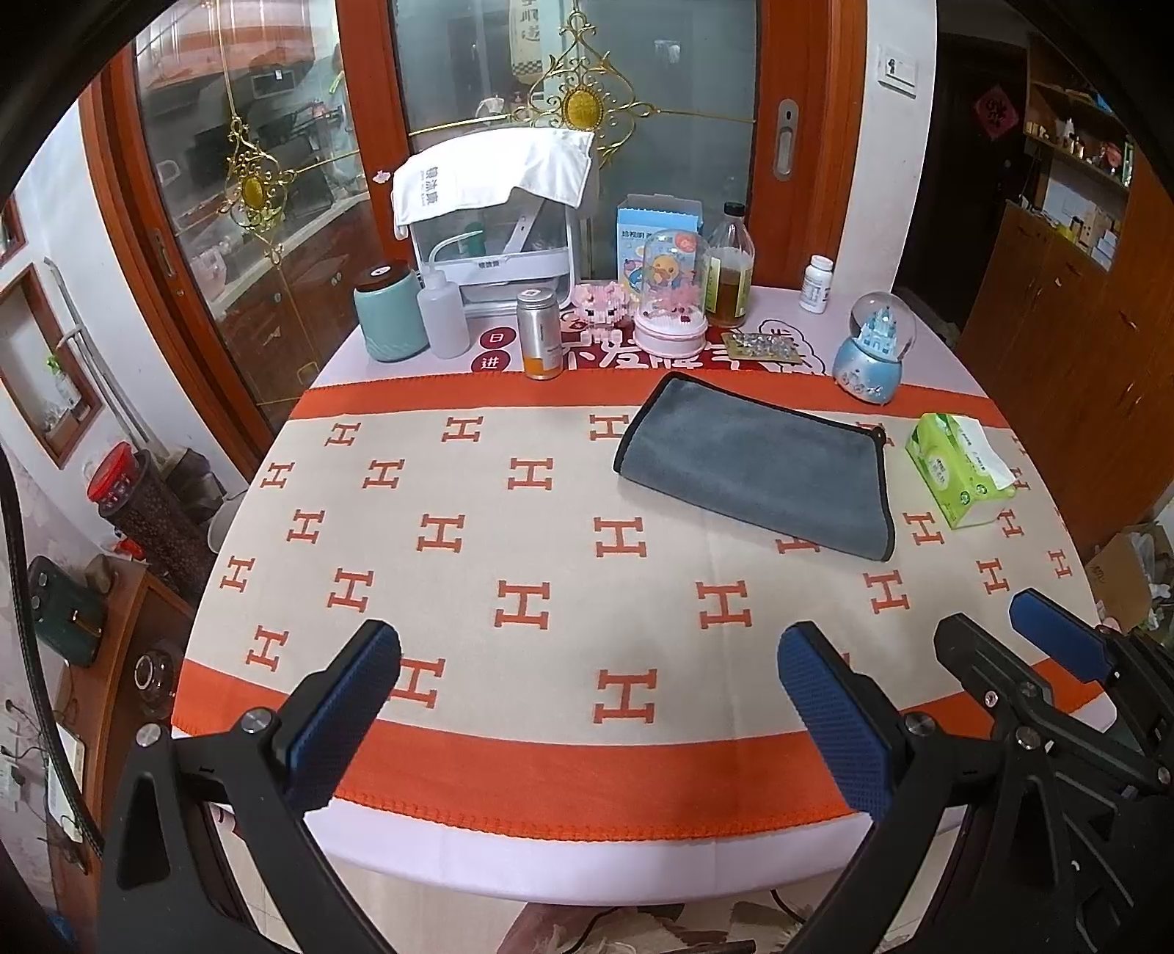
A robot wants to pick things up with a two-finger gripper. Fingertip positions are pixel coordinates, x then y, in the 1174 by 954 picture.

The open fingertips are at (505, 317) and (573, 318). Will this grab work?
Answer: Yes

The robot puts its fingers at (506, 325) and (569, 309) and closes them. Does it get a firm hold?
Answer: Yes

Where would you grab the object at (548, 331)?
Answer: [[510, 321], [567, 313]]

